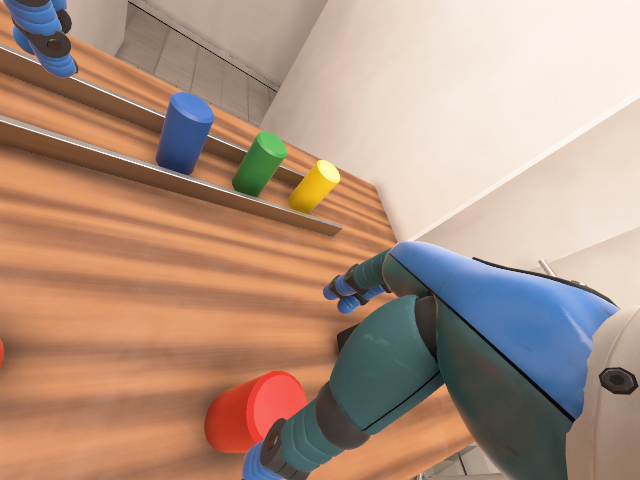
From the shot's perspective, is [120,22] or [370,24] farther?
[120,22]

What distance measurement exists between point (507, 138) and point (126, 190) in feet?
2.39

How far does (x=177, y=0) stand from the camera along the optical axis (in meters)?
2.00

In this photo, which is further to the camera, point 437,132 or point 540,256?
point 540,256

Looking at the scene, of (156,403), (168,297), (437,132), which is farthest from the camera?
(437,132)

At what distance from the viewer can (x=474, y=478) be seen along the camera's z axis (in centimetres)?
107.6

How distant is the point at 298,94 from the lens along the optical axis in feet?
5.09

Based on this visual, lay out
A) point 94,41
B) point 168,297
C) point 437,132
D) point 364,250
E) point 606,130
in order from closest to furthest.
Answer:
point 168,297
point 364,250
point 437,132
point 606,130
point 94,41

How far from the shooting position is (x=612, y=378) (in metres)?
0.04

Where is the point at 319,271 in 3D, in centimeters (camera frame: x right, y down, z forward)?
(-0.1, 6.0, 47.7)

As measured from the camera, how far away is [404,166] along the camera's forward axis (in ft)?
2.54

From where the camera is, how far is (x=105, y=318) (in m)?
0.26

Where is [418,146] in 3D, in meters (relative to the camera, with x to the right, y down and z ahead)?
(0.292, -0.277, 0.748)

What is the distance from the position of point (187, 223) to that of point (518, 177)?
4.946ft

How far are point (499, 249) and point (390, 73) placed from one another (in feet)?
3.20

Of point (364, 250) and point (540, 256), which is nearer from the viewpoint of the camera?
point (364, 250)

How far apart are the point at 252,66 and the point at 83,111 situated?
8.570ft

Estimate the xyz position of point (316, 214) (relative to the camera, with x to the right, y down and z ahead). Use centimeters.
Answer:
(-0.8, -5.7, 56.9)

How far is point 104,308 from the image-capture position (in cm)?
25.9

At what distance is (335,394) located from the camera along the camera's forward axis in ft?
0.28

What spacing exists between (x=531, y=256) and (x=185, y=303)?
1.41 m

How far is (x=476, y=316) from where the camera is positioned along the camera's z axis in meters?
0.06

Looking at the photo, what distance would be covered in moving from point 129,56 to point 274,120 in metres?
0.97
